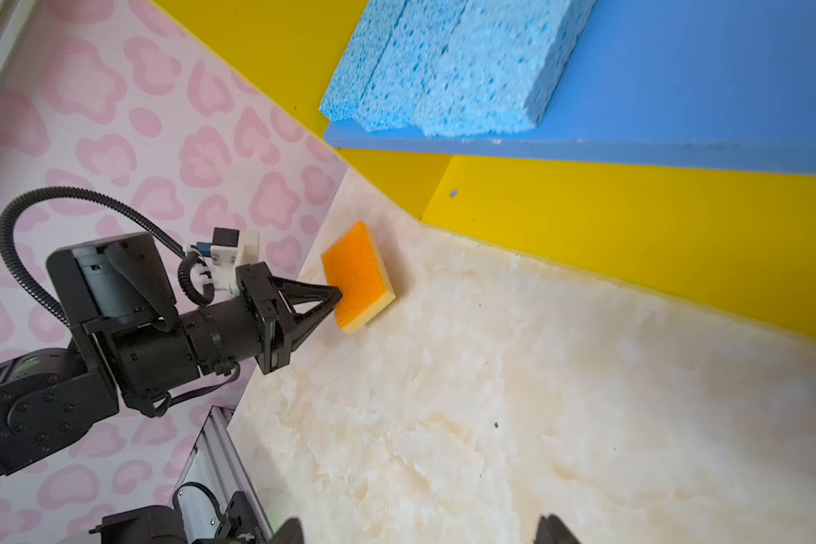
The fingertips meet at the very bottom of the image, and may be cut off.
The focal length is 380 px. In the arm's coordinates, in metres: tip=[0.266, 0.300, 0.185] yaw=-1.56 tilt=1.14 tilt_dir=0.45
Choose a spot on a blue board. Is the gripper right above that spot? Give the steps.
Blue board: pixel (796, 78)
Where the gripper would land: (629, 539)
Error right in the picture ≈ 0.108 m
Error up in the picture ≈ 0.099 m
Picture right, in the arm's axes = (cos(yaw), sin(yaw)) = (cos(-1.56), sin(-1.56)) = (0.011, -1.000)
Picture up, in the arm's axes = (-sin(yaw), cos(yaw)) = (1.000, 0.011)
Move = error right × picture right + error up × picture up = 0.108 × (0.011, -1.000) + 0.099 × (1.000, 0.011) = (0.100, -0.107) m
Target = tip + move = (0.266, 0.300) + (0.100, -0.107) = (0.366, 0.193) m
Distance to move = √(0.100² + (-0.107)²) = 0.146 m
Lined up (within 0.02 m)? 0.146 ≥ 0.02, so no
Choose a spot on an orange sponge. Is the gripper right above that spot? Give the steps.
Orange sponge: pixel (352, 260)
Where the gripper would land: (629, 539)
Error right in the picture ≈ -0.220 m
Error up in the picture ≈ 0.270 m
Picture right, in the arm's axes = (cos(yaw), sin(yaw)) = (cos(-1.56), sin(-1.56)) = (0.011, -1.000)
Picture up, in the arm's axes = (-sin(yaw), cos(yaw)) = (1.000, 0.011)
Move = error right × picture right + error up × picture up = -0.220 × (0.011, -1.000) + 0.270 × (1.000, 0.011) = (0.268, 0.223) m
Target = tip + move = (0.266, 0.300) + (0.268, 0.223) = (0.534, 0.523) m
Distance to move = √(0.268² + 0.223²) = 0.349 m
Lined up (within 0.02 m)? 0.349 ≥ 0.02, so no
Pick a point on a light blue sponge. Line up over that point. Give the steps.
Light blue sponge: pixel (427, 22)
Where the gripper would land: (629, 539)
Error right in the picture ≈ -0.003 m
Error up in the picture ≈ 0.263 m
Picture right, in the arm's axes = (cos(yaw), sin(yaw)) = (cos(-1.56), sin(-1.56)) = (0.011, -1.000)
Picture up, in the arm's axes = (-sin(yaw), cos(yaw)) = (1.000, 0.011)
Move = error right × picture right + error up × picture up = -0.003 × (0.011, -1.000) + 0.263 × (1.000, 0.011) = (0.263, 0.006) m
Target = tip + move = (0.266, 0.300) + (0.263, 0.006) = (0.529, 0.306) m
Distance to move = √(0.263² + 0.006²) = 0.263 m
Already lined up (within 0.02 m)? 0.263 ≥ 0.02, so no
